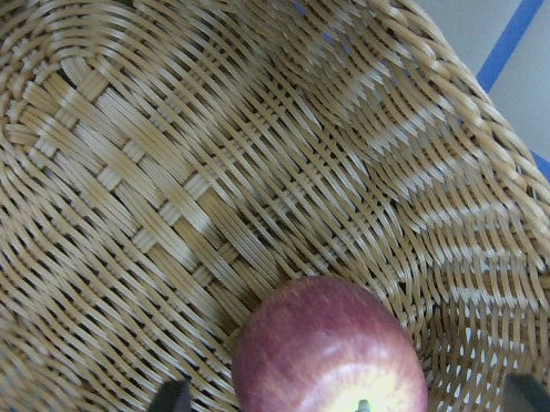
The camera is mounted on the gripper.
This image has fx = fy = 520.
Weighing the spot at pixel x=353, y=241 against the spot at pixel x=378, y=374 for camera distance, the nearer is the spot at pixel x=378, y=374.
Between the spot at pixel x=333, y=154 and the spot at pixel x=318, y=393, the one that comes first in depth is the spot at pixel x=318, y=393.
The spot at pixel x=305, y=395 lies at roughly 18.9 centimeters from the camera.
